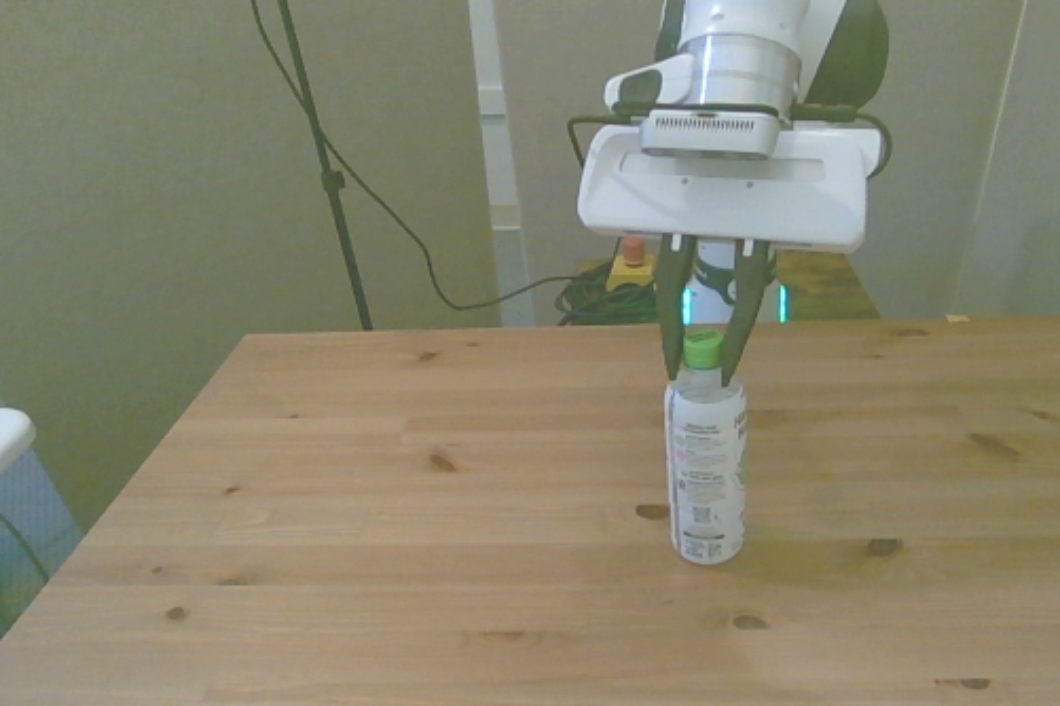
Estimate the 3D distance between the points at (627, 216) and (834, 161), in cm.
14.4
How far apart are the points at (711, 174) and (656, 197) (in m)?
0.04
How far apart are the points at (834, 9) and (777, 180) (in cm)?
17.7
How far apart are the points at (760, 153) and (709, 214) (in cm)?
5.2
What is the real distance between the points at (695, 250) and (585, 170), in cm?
9.7
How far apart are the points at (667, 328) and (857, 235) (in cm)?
14.0
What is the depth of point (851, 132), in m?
0.54
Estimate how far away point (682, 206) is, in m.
0.57
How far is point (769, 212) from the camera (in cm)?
55.2
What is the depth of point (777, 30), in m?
0.54
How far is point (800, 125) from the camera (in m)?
0.55
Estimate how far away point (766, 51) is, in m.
0.54
